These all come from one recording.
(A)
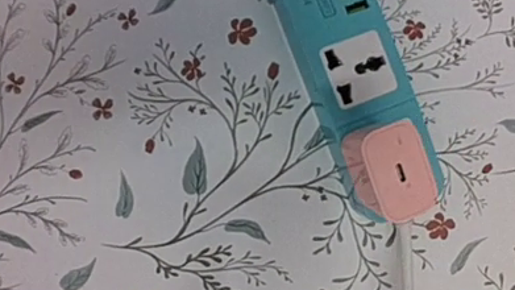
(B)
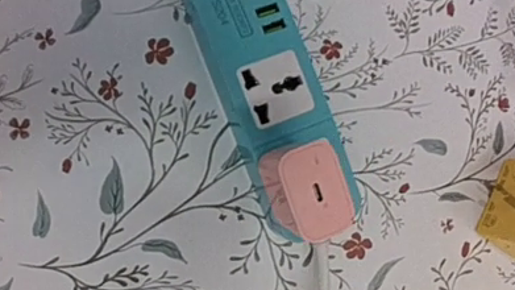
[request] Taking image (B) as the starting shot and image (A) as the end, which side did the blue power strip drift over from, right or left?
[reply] left
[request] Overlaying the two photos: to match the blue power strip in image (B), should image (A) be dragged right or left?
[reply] left
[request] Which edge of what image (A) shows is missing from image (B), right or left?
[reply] left
